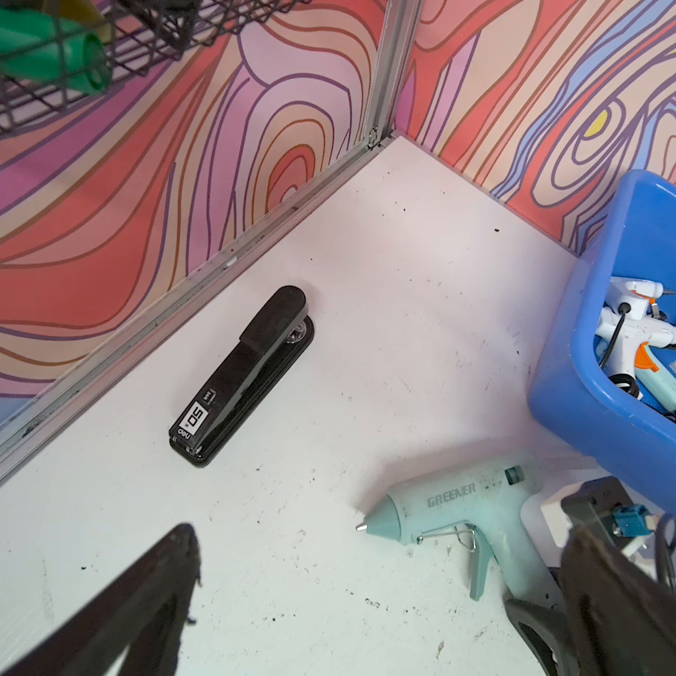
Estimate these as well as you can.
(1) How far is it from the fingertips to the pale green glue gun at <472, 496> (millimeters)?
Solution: 233 mm
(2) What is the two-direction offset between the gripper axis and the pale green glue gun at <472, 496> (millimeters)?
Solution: 75 mm right, 159 mm down
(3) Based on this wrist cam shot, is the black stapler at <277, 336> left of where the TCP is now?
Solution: yes
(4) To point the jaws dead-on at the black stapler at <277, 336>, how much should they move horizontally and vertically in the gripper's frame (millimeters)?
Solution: 82 mm left, 53 mm down
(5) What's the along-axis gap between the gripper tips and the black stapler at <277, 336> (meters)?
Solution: 0.210 m
